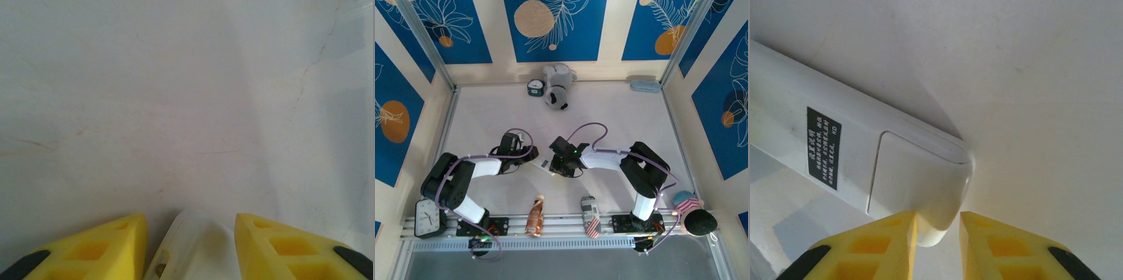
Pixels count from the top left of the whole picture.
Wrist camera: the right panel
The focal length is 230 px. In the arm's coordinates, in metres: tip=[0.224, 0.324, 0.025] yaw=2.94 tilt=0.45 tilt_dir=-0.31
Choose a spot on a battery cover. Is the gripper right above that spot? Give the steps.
Battery cover: at (916, 178)
Going straight down, the gripper lands at: (938, 222)
Offset right in the image: about -0.007 m
Offset up in the image: about 0.023 m
Image right, in the arm's axes = (cos(yaw), sin(yaw)) = (cos(2.94), sin(2.94)) = (-0.980, 0.200)
Image up, in the arm's axes = (-sin(yaw), cos(yaw)) = (-0.200, -0.980)
Move = offset right * image right + offset up * image up = -0.007 * (-0.980, 0.200) + 0.023 * (-0.200, -0.980) = (0.002, -0.024) m
Goal = tip + move = (0.224, 0.324) + (0.002, -0.024) = (0.226, 0.300) m
Length of the move = sqrt(0.002^2 + (-0.024)^2) = 0.024 m
Lined up (within 0.02 m)? 0.024 >= 0.02, so no
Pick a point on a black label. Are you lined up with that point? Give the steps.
Black label: at (824, 147)
Going straight down, the gripper lands at: (938, 222)
Offset right in the image: about -0.050 m
Offset up in the image: about 0.026 m
Image right, in the arm's axes = (cos(yaw), sin(yaw)) = (cos(2.94), sin(2.94)) = (-0.980, 0.200)
Image up, in the arm's axes = (-sin(yaw), cos(yaw)) = (-0.200, -0.980)
Move = offset right * image right + offset up * image up = -0.050 * (-0.980, 0.200) + 0.026 * (-0.200, -0.980) = (0.044, -0.035) m
Goal = tip + move = (0.224, 0.324) + (0.044, -0.035) = (0.268, 0.289) m
Length of the move = sqrt(0.044^2 + (-0.035)^2) = 0.056 m
Lined up (within 0.02 m)? 0.056 >= 0.02, so no
